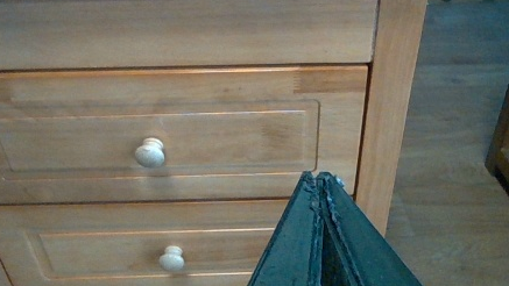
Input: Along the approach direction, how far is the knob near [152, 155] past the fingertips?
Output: approx. 0.236 metres
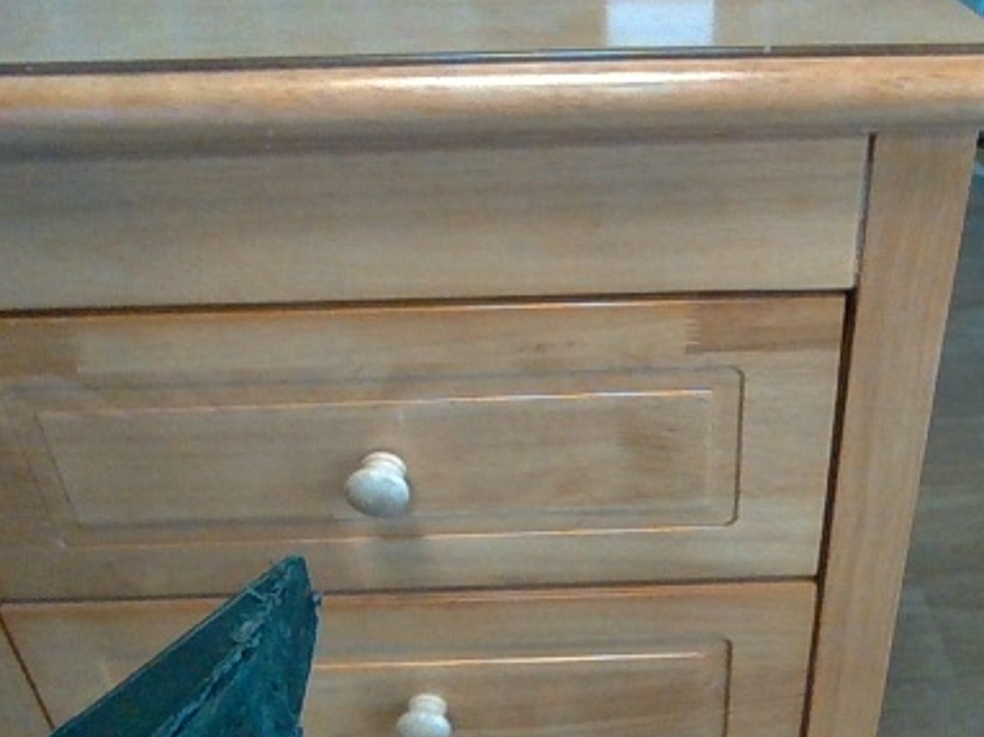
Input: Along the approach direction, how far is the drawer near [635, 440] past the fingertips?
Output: approx. 0.271 metres
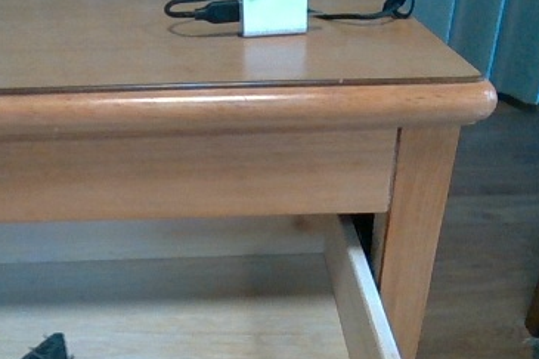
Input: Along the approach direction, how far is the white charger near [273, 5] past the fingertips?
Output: approx. 0.366 metres
